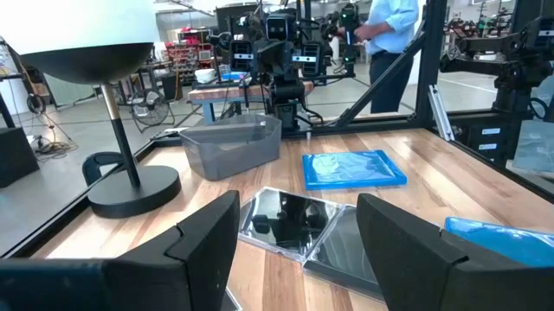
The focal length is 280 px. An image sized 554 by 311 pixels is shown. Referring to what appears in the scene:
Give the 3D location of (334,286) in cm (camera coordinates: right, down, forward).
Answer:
(6.0, 13.9, 30.3)

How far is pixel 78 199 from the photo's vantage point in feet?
1.621

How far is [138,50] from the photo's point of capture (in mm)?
417

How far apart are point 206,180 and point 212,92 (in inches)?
39.63

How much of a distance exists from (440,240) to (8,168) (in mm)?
3756

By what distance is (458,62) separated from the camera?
0.806 m

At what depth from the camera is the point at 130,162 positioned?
0.503 meters

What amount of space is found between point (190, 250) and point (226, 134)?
23.11 inches

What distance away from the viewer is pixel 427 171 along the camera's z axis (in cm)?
52.4

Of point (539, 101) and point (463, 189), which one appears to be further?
point (539, 101)

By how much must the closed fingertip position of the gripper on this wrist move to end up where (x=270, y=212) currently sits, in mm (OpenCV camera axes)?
(-24, 67, 333)

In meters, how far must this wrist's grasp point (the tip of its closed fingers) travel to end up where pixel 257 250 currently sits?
0.282

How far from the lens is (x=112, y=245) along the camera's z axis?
403 millimetres

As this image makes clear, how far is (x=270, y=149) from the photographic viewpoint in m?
0.623

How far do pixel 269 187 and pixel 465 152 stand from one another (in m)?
0.420

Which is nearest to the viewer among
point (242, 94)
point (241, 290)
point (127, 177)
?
point (241, 290)

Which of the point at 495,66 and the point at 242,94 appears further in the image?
the point at 242,94

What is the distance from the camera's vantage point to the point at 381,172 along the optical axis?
52.2cm

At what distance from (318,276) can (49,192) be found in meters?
2.901

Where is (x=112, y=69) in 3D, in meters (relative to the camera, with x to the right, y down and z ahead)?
(-0.245, -0.130, 0.407)

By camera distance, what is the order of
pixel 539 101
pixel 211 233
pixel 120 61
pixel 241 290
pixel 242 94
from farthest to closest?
pixel 242 94, pixel 539 101, pixel 120 61, pixel 241 290, pixel 211 233

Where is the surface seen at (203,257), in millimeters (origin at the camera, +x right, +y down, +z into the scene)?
(-18, 23, 66)

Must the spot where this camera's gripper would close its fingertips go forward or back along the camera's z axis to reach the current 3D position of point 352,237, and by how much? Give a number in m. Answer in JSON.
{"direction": "forward", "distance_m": 0.261}

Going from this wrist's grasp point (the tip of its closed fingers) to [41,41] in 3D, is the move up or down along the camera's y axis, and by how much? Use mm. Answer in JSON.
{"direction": "up", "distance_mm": 164}

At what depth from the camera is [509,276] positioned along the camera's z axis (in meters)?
0.046

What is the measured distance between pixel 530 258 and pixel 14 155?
381.7cm

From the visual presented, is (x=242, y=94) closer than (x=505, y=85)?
No
